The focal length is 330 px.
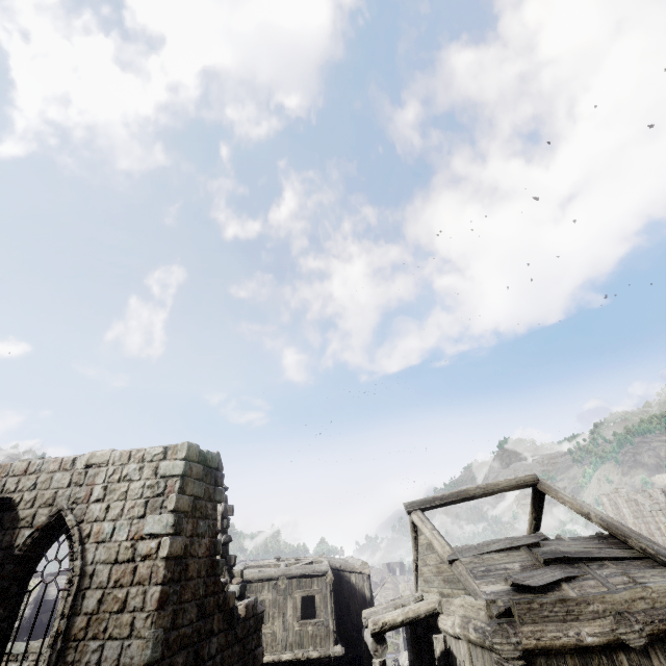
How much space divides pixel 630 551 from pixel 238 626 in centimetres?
1073

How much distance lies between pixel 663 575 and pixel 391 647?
4355 centimetres

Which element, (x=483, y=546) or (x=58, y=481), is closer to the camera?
(x=58, y=481)

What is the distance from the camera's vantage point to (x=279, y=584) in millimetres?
15906

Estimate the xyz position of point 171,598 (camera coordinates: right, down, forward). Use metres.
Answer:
(-3.42, 5.63, 7.05)

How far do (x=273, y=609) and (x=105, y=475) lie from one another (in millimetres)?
11962

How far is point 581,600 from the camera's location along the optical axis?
7.04m

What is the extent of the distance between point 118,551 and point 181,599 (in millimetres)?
1769

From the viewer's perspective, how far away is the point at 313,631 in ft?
49.4

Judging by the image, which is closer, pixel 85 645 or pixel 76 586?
pixel 85 645

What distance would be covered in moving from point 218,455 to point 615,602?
32.3ft

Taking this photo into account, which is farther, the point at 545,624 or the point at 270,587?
the point at 270,587

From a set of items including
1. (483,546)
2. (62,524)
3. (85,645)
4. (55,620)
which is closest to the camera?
(85,645)

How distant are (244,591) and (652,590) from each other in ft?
37.2

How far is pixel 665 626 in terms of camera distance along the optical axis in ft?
21.9

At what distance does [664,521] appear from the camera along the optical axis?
90.5ft

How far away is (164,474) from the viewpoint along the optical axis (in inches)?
316

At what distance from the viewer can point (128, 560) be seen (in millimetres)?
7211

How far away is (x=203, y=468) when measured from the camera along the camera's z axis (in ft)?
29.2

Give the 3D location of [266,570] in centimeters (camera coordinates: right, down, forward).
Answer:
(-327, 1176, 1647)

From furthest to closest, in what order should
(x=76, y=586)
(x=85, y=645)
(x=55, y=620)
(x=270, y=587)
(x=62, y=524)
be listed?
(x=270, y=587) > (x=55, y=620) > (x=62, y=524) > (x=76, y=586) > (x=85, y=645)

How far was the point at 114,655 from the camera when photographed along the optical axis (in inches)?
251

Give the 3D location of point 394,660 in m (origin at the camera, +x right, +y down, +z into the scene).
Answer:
(6.18, 32.68, 33.25)
